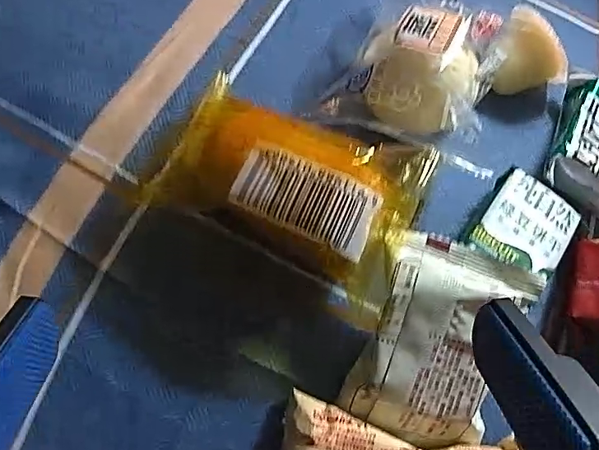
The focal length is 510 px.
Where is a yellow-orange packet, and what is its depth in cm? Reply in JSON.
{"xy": [326, 197], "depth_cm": 16.8}
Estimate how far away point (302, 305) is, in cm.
20.0
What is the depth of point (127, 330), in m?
0.193
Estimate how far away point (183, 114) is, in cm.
23.9
